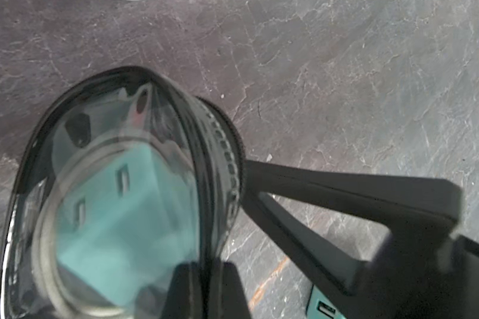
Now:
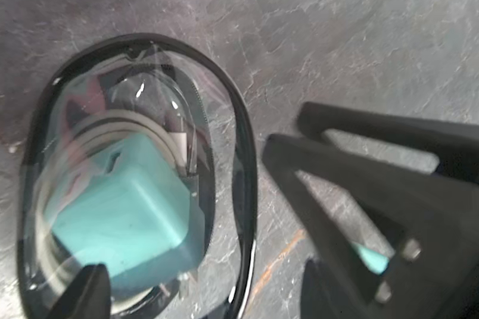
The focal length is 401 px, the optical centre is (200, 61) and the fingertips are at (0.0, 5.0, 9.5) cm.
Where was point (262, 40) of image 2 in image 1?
[255, 51]
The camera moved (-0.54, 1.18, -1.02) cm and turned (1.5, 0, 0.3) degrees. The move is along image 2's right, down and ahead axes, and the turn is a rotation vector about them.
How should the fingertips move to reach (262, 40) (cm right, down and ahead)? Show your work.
In image 1: (255, 51)
Lens distortion: small
Corrected for the turn = (255, 51) rotated by (-1.5, 0, -0.3) degrees = (255, 61)
Disparity in y = 61 - 40 = 21 px
Pixels from centre = 61 - 61 = 0 px
Depth = (focal length * move down - pixels from centre * move ahead) / disparity = (401 * 1.18 - 0 * (-1.02)) / 21 = (473.18 - 0) / 21 = 473.18 / 21 = 22.5 cm
Right of the camera = (x - centre x) * depth / focal length = (262 - 200) * 22.5 / 401 = 3.5 cm
Down from the camera = (y - centre y) * depth / focal length = (40 - 61) * 22.5 / 401 = -1.2 cm
From the fingertips = (right, down, depth) - fingertips = (3.5, -1.2, 22.5) - (0.0, 5.0, 9.5) = (3.5, -6.2, 13.0) cm
Would closing now pinch that exact spot? no
